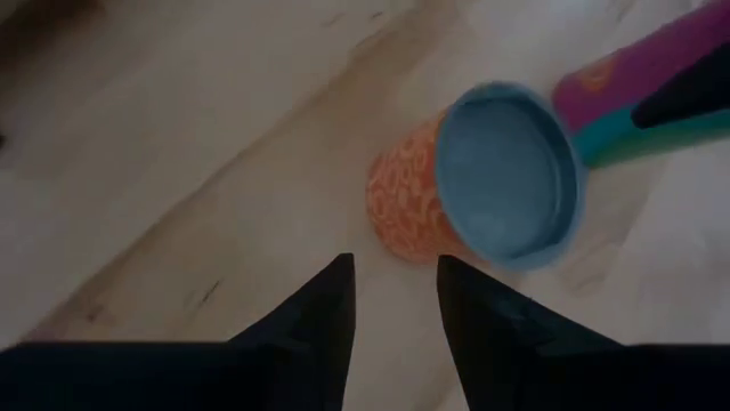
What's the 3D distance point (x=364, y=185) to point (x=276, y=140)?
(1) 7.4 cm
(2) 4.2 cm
2
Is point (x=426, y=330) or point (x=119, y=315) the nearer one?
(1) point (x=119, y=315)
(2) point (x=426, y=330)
1
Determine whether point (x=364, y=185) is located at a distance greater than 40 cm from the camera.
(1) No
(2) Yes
1
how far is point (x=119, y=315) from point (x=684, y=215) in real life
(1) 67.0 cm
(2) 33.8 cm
2
